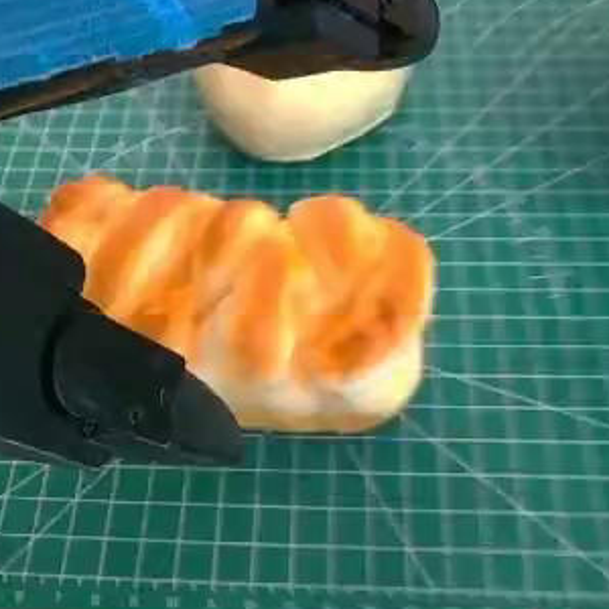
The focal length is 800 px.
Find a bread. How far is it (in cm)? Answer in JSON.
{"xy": [299, 118], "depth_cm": 25.1}
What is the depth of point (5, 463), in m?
0.215
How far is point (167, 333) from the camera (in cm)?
19.3
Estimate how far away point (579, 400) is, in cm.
21.6
